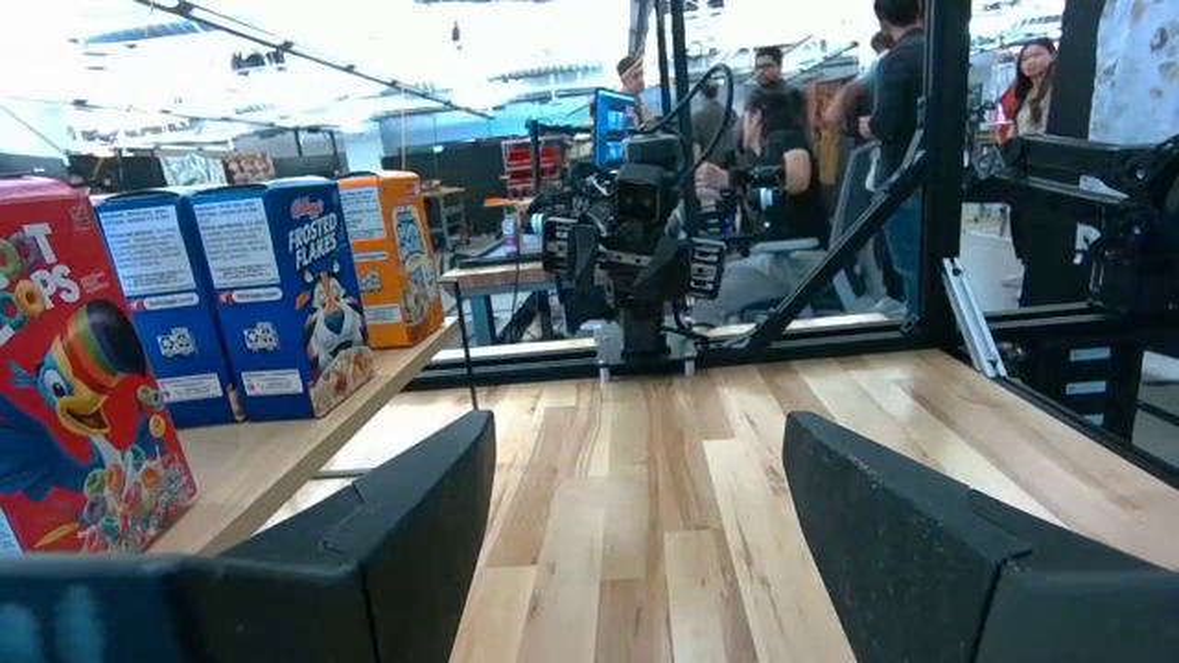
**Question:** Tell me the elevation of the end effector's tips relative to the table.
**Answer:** The tips are 21 cm up.

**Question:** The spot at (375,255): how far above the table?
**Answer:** Its height is 22 cm.

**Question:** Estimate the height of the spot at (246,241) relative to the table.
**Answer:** Its height is 25 cm.

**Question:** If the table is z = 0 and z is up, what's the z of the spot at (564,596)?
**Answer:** It's 0 cm up.

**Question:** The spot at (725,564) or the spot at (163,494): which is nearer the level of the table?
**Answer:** It's the spot at (725,564).

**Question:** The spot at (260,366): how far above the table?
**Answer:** Its height is 18 cm.

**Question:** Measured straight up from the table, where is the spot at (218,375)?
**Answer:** It's 18 cm up.

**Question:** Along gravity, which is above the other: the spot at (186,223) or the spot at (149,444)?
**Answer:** The spot at (186,223) is higher.

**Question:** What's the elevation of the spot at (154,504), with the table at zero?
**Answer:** Its height is 16 cm.

